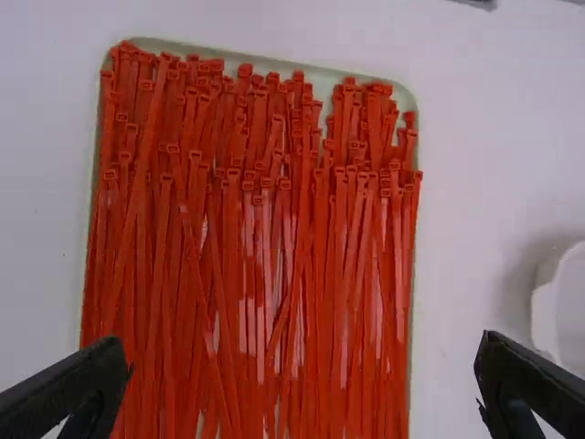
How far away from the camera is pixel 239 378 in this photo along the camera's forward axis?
10.71 inches

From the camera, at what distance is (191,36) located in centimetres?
28.1

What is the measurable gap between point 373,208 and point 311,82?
0.119 meters

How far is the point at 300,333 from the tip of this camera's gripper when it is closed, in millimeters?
199

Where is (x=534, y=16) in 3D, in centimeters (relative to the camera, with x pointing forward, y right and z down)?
(37.9, 25.1, -22.2)

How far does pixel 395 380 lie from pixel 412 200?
0.512 feet

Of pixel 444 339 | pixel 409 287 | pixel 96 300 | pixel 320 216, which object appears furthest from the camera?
pixel 444 339

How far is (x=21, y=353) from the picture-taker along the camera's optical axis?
238mm

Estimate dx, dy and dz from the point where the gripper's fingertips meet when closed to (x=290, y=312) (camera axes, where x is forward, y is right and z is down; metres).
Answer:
(0.187, -0.009, 0.036)

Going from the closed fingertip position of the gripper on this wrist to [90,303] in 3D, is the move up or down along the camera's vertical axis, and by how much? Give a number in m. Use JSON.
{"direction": "down", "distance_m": 0.022}

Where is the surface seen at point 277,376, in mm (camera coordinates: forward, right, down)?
(280, -18, 121)

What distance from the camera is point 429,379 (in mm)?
325

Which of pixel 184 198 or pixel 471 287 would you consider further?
pixel 471 287

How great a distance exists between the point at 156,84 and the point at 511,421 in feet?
0.918

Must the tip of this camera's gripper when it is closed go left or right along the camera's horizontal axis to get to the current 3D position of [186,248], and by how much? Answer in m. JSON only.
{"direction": "left", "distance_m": 0.086}

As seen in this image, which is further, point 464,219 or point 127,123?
point 464,219

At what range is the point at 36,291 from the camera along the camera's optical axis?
0.243 meters

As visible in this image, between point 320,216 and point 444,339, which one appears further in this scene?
point 444,339

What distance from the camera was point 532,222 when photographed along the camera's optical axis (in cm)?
36.4

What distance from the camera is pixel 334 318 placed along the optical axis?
292 mm

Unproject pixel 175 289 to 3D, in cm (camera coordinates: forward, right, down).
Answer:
(26.2, -9.2, 4.9)

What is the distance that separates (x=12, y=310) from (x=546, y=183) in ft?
1.580

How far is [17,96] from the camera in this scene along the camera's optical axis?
0.247 metres

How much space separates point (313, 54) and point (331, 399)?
0.291 m

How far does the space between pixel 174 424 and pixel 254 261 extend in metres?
0.132

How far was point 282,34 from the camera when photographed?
30.3 cm

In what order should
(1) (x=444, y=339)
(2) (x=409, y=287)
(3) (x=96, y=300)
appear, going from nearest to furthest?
(3) (x=96, y=300) → (2) (x=409, y=287) → (1) (x=444, y=339)
